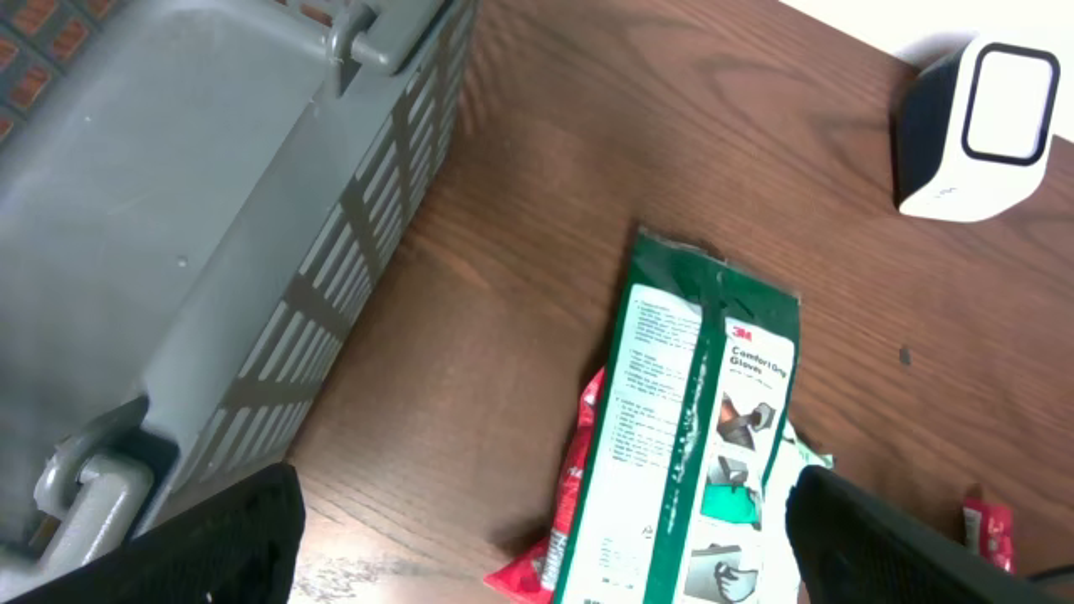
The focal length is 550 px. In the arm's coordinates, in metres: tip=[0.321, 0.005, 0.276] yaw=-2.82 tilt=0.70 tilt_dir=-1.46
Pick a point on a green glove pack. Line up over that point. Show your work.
Green glove pack: pixel (665, 542)
Where the gripper would land: (464, 444)
Offset right in the image ~ 0.121 m
Offset up in the image ~ -0.056 m
Image right, in the arm's axes = (cos(yaw), sin(yaw)) = (cos(-2.82), sin(-2.82)) = (-0.949, -0.316)
Image up, in the arm's axes = (-sin(yaw), cos(yaw)) = (0.316, -0.949)
Move = offset right * image right + offset up * image up = 0.121 * (-0.949, -0.316) + (-0.056) * (0.316, -0.949) = (-0.133, 0.015) m
New position = tip + move = (0.321, 0.005) + (-0.133, 0.015) = (0.188, 0.020) m
Distance to move = sqrt((-0.133)**2 + 0.015**2) = 0.134 m
Lined up already (within 0.02 m)? 0.134 >= 0.02, so no
